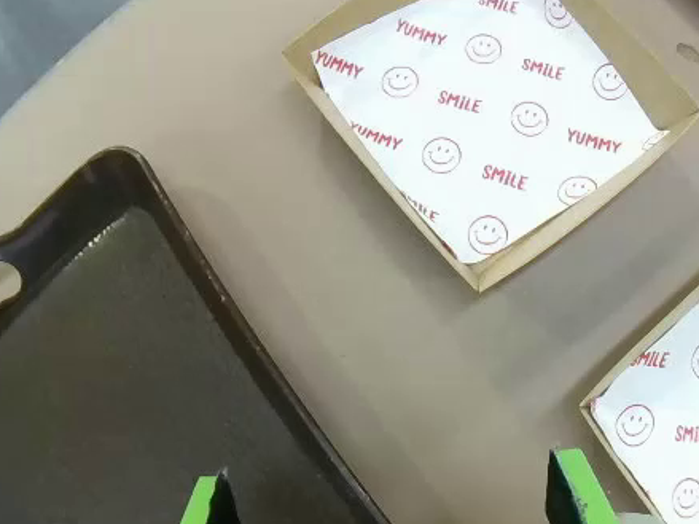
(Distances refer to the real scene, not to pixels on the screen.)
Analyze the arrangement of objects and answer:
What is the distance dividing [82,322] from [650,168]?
0.948ft

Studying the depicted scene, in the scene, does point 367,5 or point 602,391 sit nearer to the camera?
point 602,391

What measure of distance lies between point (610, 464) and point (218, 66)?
0.274 metres

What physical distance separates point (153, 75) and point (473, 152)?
182mm

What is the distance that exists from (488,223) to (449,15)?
0.112 meters

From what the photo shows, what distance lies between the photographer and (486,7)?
269 mm

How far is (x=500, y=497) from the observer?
221 millimetres

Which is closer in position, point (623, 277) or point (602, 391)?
point (602, 391)

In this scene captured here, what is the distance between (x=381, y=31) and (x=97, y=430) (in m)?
0.243

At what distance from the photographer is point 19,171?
12.18 inches

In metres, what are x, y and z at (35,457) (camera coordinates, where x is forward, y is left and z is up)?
(0.267, 0.171, -0.102)

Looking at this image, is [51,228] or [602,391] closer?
[602,391]

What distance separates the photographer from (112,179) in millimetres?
274

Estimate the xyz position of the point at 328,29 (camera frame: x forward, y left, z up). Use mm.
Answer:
(258, 11, 110)

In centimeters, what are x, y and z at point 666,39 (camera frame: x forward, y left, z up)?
(25.0, -16.0, 11.8)

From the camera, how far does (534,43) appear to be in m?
0.261

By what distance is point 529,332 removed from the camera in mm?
234

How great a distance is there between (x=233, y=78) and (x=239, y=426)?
174mm

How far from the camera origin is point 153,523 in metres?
0.246

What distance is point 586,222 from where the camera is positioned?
239 mm

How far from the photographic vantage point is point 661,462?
0.209 meters
